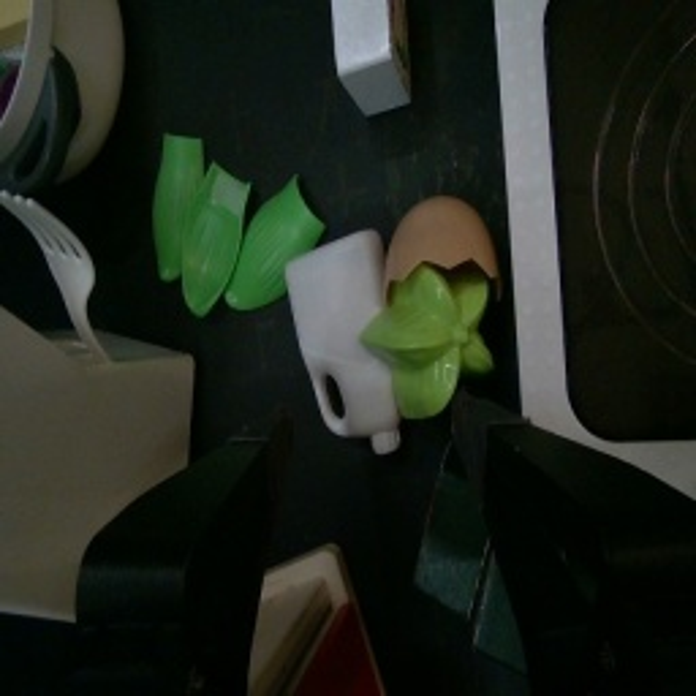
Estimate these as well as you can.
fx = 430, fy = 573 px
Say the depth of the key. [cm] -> The camera can't see the key from here.
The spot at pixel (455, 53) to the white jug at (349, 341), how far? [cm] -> ~9.9 cm
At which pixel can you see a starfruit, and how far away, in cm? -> (430, 322), 14.9 cm
